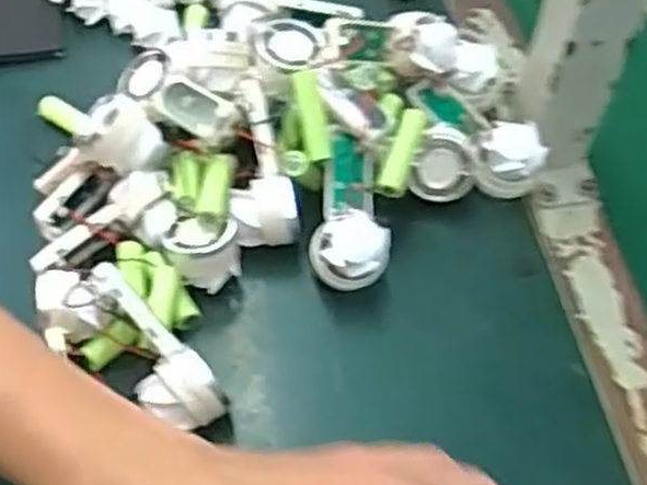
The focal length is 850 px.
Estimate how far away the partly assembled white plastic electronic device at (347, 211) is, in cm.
48.0
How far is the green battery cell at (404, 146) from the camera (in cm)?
47.6
